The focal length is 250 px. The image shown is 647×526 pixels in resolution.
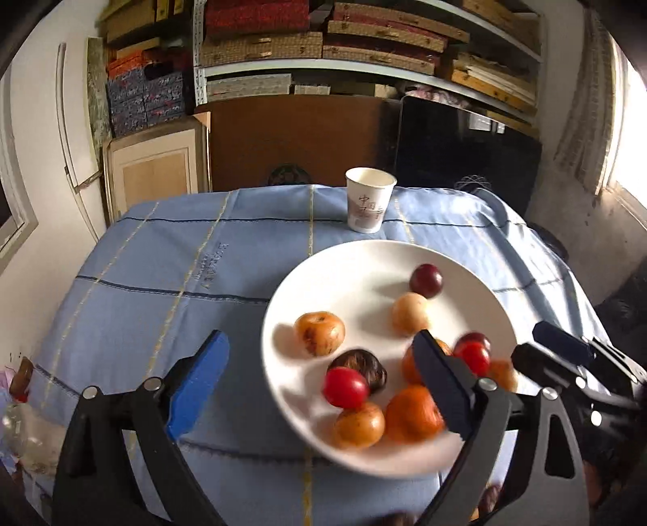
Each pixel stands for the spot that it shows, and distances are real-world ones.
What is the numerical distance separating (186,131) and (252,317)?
3.530 ft

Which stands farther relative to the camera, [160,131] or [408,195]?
[160,131]

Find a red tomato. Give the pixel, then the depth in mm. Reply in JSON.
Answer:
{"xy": [345, 389], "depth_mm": 150}

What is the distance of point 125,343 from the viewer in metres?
0.206

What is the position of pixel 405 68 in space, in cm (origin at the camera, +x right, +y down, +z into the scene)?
(39.9, -92.2, 83.7)

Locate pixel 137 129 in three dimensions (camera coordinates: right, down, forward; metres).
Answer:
(-0.974, -0.732, 0.909)

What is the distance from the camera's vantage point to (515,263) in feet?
1.092

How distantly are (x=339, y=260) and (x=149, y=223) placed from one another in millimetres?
358

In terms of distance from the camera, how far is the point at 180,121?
0.887 m

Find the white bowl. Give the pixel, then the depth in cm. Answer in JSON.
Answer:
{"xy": [283, 320], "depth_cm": 21.9}

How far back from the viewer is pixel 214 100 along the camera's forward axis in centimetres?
90.6

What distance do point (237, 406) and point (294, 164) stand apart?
1100mm

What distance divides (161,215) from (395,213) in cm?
43.6

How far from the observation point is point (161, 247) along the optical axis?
1.079 ft

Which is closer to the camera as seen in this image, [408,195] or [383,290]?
[383,290]

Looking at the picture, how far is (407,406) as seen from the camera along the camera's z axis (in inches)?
5.64

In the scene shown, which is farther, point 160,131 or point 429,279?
point 160,131

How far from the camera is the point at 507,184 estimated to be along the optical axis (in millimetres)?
1076

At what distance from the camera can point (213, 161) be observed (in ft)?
3.398
